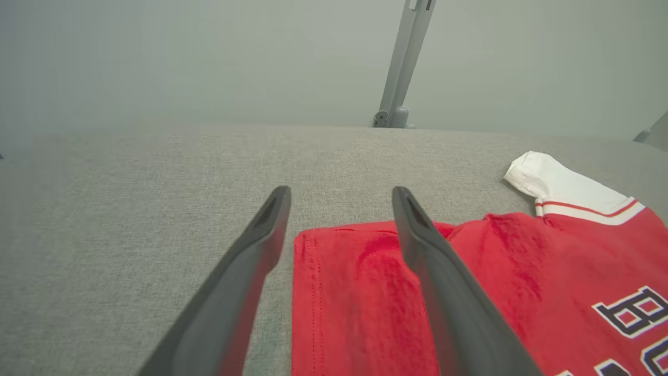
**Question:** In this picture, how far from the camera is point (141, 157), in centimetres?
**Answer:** 26.0

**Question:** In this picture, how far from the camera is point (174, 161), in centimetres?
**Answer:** 25.9

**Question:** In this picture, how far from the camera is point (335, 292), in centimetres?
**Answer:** 16.8

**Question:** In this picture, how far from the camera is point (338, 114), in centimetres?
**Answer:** 65.5

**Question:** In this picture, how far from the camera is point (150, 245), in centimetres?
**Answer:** 18.7

